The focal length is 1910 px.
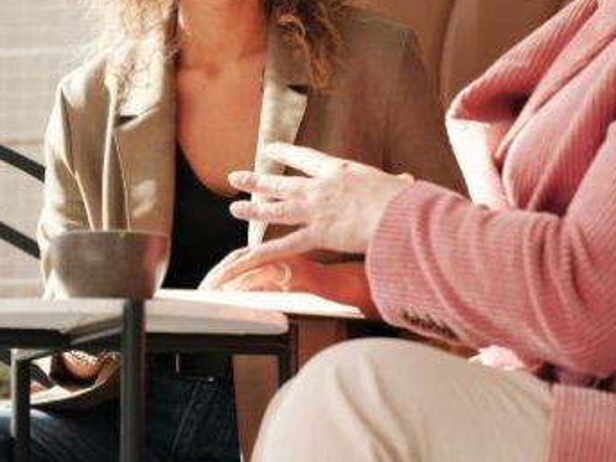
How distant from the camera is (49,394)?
2.12 m

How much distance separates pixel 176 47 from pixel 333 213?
0.81 metres

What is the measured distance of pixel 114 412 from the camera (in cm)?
213

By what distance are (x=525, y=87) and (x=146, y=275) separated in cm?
49

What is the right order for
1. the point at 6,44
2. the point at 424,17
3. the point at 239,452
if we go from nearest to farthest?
the point at 239,452, the point at 424,17, the point at 6,44

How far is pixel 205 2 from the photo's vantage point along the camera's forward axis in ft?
7.73

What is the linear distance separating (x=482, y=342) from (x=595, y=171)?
18cm

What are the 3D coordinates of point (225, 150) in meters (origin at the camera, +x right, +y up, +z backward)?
(-0.10, 0.10, -2.25)

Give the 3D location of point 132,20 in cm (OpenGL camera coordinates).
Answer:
(-22, 27, -241)

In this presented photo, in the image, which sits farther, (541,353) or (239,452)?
(239,452)

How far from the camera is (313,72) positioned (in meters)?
2.24

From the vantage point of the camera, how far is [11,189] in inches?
187

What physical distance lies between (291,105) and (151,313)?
0.71m

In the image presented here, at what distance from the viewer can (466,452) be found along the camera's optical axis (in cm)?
142

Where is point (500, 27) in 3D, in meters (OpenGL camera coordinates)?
(0.28, 0.30, -2.81)

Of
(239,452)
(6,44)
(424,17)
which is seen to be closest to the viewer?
(239,452)

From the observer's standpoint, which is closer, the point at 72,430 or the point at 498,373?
the point at 498,373

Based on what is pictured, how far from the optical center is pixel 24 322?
160 cm

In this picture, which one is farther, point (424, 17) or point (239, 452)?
point (424, 17)

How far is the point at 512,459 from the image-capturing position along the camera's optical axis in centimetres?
142

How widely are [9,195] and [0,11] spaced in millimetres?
477

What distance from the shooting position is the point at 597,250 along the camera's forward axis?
1437 millimetres

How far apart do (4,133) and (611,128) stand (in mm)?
3436
